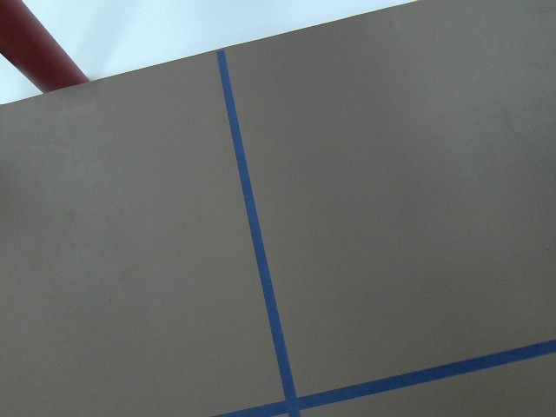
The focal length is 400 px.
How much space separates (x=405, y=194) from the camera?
395mm

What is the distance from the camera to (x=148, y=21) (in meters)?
0.567

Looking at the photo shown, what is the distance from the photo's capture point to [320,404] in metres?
0.341

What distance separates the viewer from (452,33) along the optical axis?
0.454 m

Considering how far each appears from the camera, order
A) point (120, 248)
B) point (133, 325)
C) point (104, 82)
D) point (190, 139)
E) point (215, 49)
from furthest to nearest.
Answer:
1. point (215, 49)
2. point (104, 82)
3. point (190, 139)
4. point (120, 248)
5. point (133, 325)

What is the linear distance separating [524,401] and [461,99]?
0.289 m

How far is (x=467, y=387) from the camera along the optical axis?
13.07 inches

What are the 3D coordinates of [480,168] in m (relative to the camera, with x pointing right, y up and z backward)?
(0.198, 0.041, -0.396)

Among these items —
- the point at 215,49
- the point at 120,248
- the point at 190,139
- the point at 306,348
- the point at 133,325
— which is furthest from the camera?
the point at 215,49

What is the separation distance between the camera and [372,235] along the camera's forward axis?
0.384 metres

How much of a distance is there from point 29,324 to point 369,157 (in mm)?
375

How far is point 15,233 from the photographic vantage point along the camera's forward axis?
1.410ft

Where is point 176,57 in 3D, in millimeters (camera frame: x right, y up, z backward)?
(-135, 203, -535)

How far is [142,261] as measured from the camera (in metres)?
0.402

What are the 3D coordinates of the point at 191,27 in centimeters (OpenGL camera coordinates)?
(-11.9, 25.1, -55.3)

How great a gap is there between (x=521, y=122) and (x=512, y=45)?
0.321 feet

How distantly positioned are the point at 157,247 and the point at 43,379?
158 mm

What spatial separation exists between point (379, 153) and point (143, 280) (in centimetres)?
26.7

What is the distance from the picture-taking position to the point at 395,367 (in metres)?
0.344

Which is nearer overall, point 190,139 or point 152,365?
point 152,365

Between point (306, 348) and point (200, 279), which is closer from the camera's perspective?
point (306, 348)

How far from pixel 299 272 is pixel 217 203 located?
0.110m
